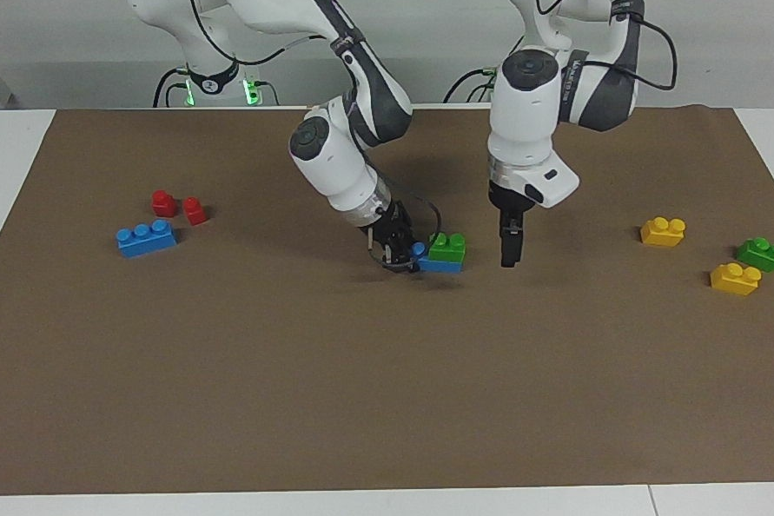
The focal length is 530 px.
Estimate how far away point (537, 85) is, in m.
0.642
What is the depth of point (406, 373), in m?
0.882
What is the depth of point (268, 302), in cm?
95.2
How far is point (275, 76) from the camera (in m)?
1.957
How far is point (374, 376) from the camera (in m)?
0.878
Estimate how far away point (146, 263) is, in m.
0.992
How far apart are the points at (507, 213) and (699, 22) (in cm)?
153.8
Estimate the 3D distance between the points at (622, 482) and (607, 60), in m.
0.608
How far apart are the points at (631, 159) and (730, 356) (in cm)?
44.2
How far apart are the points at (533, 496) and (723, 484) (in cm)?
28.8
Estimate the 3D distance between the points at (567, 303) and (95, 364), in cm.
81.6
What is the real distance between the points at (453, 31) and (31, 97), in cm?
155.9
